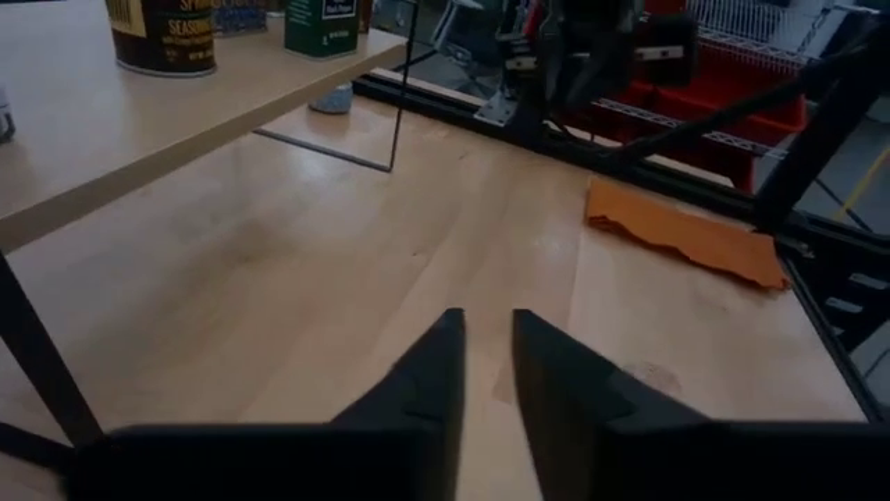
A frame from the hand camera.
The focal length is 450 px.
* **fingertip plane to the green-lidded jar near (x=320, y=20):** 0.240 m.
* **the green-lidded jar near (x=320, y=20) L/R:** Left.
